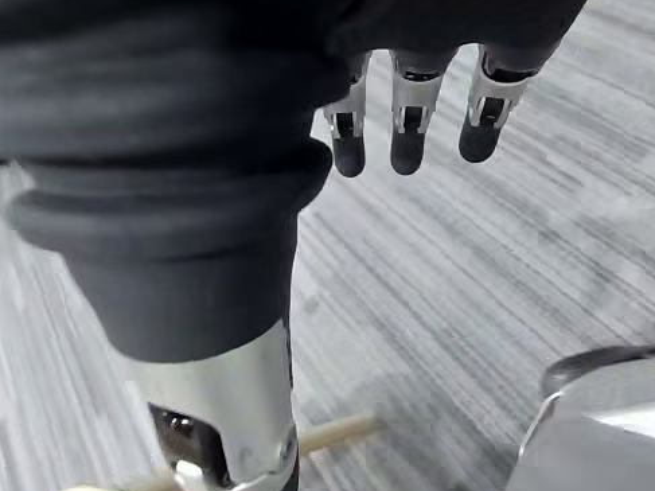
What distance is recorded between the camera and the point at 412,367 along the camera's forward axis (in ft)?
2.02

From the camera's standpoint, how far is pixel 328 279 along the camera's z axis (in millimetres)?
737

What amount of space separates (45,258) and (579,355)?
52.64 inches

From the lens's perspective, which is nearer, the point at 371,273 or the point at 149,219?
the point at 149,219

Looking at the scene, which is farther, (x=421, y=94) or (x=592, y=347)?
(x=592, y=347)

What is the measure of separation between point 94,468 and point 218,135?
1.09 meters

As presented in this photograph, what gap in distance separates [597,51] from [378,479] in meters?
0.71

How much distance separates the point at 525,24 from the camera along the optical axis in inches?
3.05

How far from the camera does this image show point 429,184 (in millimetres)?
684

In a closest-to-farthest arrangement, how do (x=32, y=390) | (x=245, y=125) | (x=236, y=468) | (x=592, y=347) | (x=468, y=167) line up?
(x=245, y=125), (x=236, y=468), (x=592, y=347), (x=468, y=167), (x=32, y=390)

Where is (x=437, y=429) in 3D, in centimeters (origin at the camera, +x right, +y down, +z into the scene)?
(15.4, 25.8, 57.0)

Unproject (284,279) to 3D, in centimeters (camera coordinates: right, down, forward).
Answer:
(-0.7, 0.5, 6.5)

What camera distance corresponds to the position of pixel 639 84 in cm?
55.5

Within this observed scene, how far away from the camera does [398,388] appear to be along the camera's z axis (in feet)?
2.02

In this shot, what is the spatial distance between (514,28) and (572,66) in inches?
26.49

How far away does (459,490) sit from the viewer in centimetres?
53.6

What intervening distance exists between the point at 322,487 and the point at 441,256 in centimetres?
40.0

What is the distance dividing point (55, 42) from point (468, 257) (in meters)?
0.62

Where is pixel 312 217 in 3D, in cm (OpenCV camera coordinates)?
(-2.9, -5.5, 79.4)

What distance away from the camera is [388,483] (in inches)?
22.98

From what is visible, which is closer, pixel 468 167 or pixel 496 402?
pixel 496 402

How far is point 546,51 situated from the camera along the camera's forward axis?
0.333ft

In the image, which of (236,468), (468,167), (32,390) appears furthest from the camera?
(32,390)
